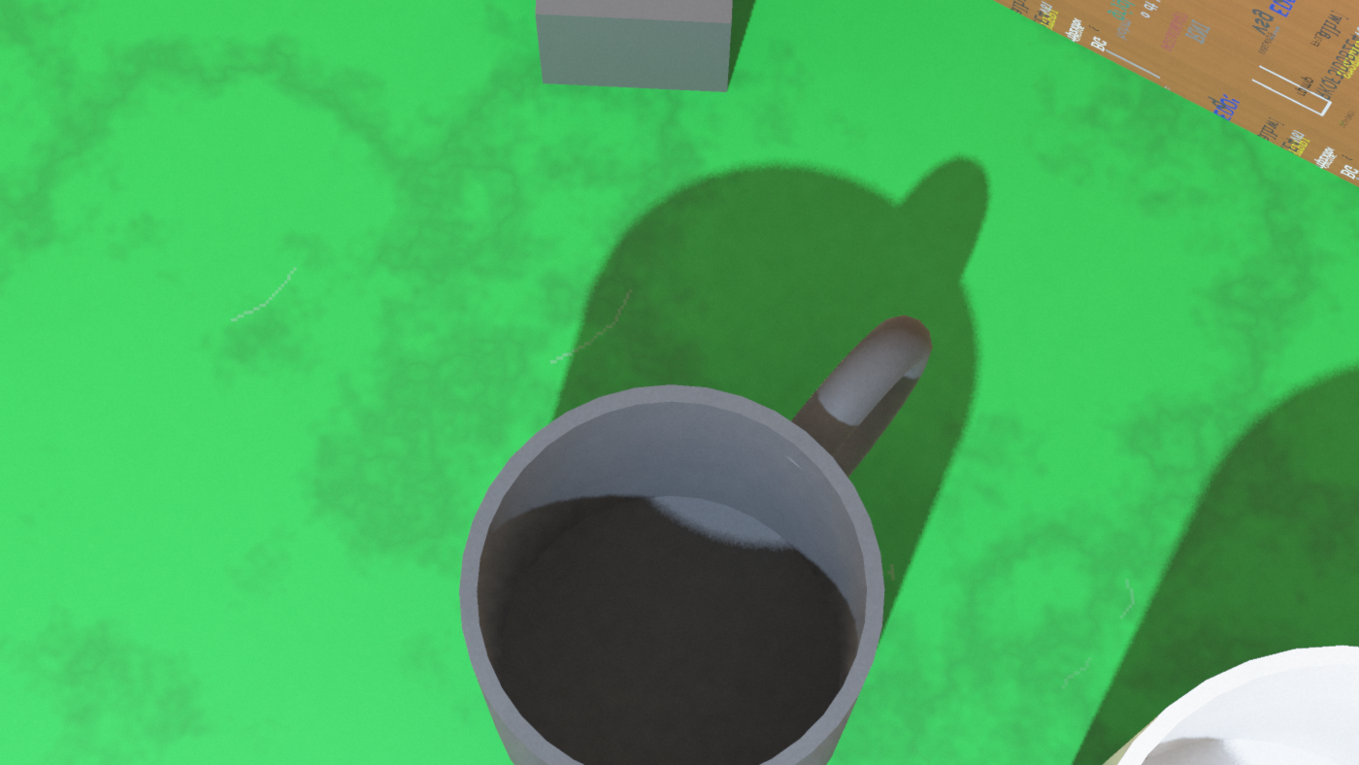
distance from the mug at column 686, row 572 to the spot at column 1223, row 216 is roughly 13.2 cm
The photo places the mug at column 686, row 572 at a depth of 57.2 cm.
The straight-line distance between the spot at column 700, row 722 and the spot at column 588, row 51 is 13.5 cm.
Relative to the camera, the spot at column 633, row 684 sits at a depth of 56.6 cm.
